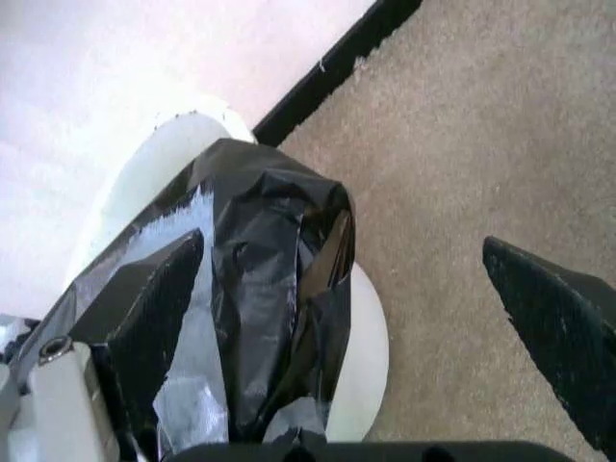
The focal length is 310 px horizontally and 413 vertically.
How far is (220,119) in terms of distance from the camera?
0.213m

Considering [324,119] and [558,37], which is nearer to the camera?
[558,37]

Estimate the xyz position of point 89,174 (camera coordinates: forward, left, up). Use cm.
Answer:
(51.8, 36.0, 7.3)

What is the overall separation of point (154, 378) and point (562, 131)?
1.349 ft

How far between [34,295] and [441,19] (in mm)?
889

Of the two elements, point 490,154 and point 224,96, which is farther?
point 224,96

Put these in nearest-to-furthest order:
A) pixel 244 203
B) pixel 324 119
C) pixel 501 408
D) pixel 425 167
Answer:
pixel 244 203 < pixel 501 408 < pixel 425 167 < pixel 324 119

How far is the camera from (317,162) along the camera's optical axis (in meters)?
0.511

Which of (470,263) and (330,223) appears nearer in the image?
(330,223)

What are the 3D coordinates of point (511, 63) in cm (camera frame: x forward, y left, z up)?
(37.2, -24.8, 15.3)

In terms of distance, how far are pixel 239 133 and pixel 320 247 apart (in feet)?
0.311

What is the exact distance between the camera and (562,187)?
0.316m

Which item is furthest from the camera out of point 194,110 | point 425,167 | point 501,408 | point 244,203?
point 425,167

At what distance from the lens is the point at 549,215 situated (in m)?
0.317

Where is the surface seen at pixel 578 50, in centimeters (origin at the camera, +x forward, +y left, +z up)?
(33.6, -29.8, 14.9)

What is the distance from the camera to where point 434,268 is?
37.0 cm

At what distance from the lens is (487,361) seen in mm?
318

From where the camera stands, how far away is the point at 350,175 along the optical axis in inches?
18.44

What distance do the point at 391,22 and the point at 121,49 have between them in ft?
1.246

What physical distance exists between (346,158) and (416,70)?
13.4 cm

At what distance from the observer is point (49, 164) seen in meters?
0.484

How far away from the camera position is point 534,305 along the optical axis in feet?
0.294

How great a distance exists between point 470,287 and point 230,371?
0.311 metres
